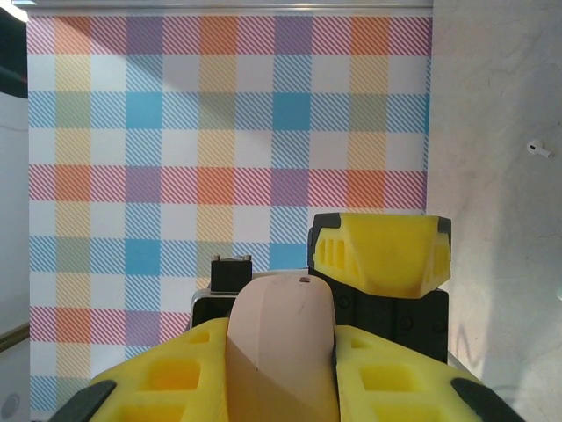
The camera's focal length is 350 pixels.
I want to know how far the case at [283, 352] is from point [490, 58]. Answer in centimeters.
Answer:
Roughly 58.6cm in a straight line.
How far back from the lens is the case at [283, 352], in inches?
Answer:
3.0in, roughly.
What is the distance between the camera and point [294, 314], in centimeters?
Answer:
8.1cm.
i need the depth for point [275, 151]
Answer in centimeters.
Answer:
Somewhere near 80.6cm.
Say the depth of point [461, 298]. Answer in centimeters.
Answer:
Estimated at 56.9cm.
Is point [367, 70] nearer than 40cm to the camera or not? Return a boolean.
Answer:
False
